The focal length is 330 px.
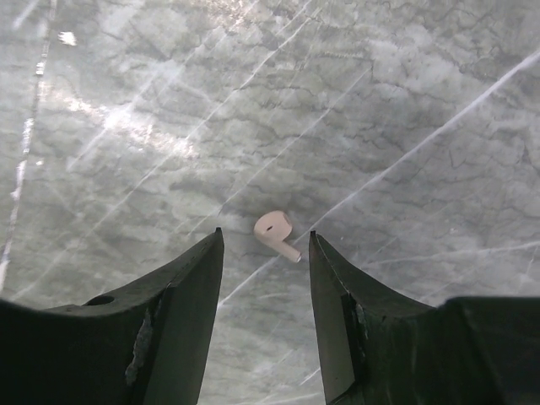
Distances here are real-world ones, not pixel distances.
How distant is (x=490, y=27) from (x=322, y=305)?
0.132 meters

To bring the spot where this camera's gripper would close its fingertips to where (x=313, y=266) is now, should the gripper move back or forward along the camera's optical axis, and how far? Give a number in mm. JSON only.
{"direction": "back", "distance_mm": 19}

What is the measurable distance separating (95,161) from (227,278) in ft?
0.296

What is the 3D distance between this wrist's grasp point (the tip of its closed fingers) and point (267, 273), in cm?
3.9

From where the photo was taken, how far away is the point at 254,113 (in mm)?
151

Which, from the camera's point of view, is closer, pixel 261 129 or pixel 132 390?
pixel 132 390

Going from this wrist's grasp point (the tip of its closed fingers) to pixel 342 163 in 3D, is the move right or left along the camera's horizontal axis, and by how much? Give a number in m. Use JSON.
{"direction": "right", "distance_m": 0.037}

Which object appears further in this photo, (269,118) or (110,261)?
(110,261)

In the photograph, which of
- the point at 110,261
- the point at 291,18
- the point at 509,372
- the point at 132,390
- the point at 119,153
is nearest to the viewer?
the point at 509,372

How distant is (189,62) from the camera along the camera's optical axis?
14.4cm

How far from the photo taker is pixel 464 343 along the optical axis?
0.032 metres

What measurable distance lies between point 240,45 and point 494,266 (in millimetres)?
170

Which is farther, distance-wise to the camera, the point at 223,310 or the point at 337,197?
the point at 223,310

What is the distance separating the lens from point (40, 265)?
185 millimetres

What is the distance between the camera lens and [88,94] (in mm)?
151

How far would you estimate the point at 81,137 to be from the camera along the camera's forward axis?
158 mm

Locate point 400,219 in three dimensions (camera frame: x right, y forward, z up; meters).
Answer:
(0.063, 0.168, -0.010)

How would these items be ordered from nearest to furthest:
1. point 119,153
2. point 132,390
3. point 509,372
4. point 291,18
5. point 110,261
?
point 509,372
point 132,390
point 291,18
point 119,153
point 110,261

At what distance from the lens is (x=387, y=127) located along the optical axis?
15.2 centimetres

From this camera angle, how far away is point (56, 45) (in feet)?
0.471

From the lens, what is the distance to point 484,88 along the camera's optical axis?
0.144 meters

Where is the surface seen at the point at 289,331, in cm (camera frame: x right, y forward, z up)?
(0.8, 19.6, -7.7)

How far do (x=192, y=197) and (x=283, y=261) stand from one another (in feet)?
0.192

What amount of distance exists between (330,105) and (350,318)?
10.6 centimetres

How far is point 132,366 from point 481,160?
0.536 ft

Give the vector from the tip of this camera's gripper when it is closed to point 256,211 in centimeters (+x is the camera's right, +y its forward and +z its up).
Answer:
(-0.5, 1.9, 1.3)

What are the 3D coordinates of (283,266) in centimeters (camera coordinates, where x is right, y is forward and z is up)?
(0.4, 18.0, -3.6)
